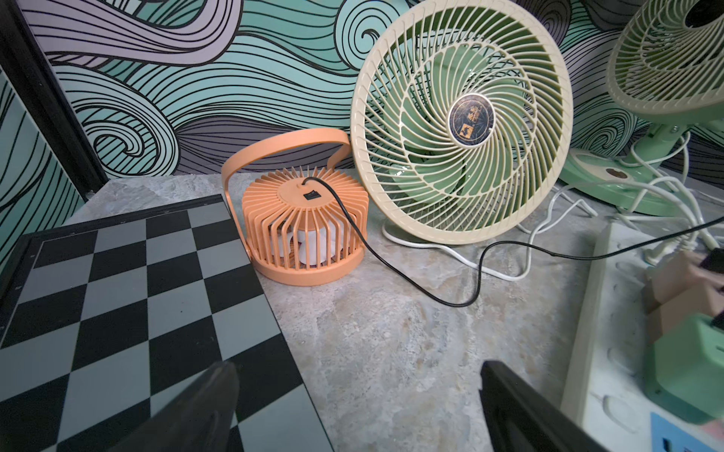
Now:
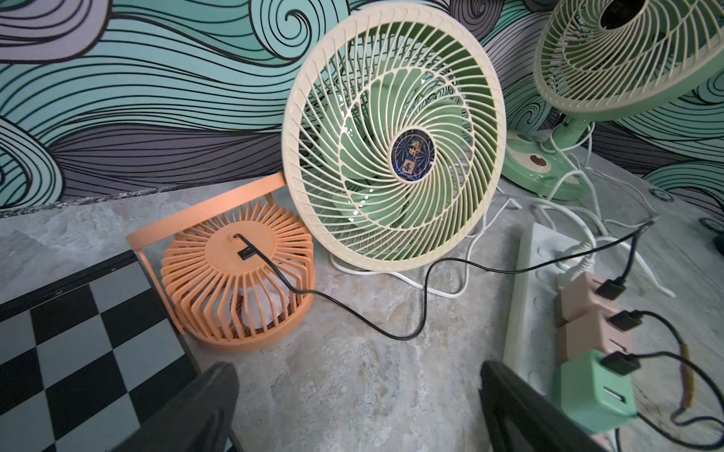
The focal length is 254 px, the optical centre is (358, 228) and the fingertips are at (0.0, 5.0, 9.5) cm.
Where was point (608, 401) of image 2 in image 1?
[720, 359]
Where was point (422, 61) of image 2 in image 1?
[482, 38]
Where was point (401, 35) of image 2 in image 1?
[463, 18]
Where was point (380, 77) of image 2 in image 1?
[443, 50]
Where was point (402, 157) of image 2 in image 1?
[460, 121]
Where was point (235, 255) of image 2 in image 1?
[301, 196]
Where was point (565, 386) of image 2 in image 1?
[661, 358]
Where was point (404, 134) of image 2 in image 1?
[464, 99]
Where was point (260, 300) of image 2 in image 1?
[317, 233]
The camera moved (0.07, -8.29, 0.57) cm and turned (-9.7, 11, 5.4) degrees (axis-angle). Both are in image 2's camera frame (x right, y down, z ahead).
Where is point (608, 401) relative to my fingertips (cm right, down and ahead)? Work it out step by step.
Match in image 1: (720, 359)
Lens distortion: small
Without the rotation = (720, 359) rotated by (9.7, -11, -5.4) degrees = (596, 265)
Parallax in y = 265 - 401 = -136 px
Pixels from centre = 265 - 228 = 37 px
Depth = (focal length * move down - pixels from centre * move ahead) / parallax = (254 * (-8.29) - 37 * 0.57) / (-136) = (-2105.66 - 21.09) / (-136) = -2126.75 / (-136) = 15.6 cm
Right of the camera ~ 15.5 cm
Down from the camera ~ 10.0 cm
Offset = (right, down, depth) - fingertips = (15.5, 10.0, 15.6) - (0.0, 5.0, 9.5) = (15.5, 5.0, 6.1) cm
If I closed now, would that point be between the fingertips? no
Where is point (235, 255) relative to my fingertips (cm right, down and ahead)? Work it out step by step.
Match in image 1: (301, 196)
Lens distortion: small
Without the rotation = (301, 196) rotated by (9.7, -11, -5.4) degrees = (238, 156)
Parallax in y = 156 - 255 = -99 px
Pixels from centre = 156 - 228 = -72 px
Depth = (focal length * move down - pixels from centre * move ahead) / parallax = (254 * (-8.29) - (-72) * 0.57) / (-99) = (-2105.66 - (-41.04)) / (-99) = -2064.62 / (-99) = 20.9 cm
Right of the camera = (x - centre x) * depth / focal length = (235 - 358) * 20.9 / 254 = -10.1 cm
Down from the camera = (y - centre y) * depth / focal length = (255 - 228) * 20.9 / 254 = 2.2 cm
Offset = (right, down, depth) - fingertips = (-10.1, 2.2, 20.9) - (0.0, 5.0, 9.5) = (-10.1, -2.8, 11.4) cm
If I closed now, would that point be between the fingertips? no
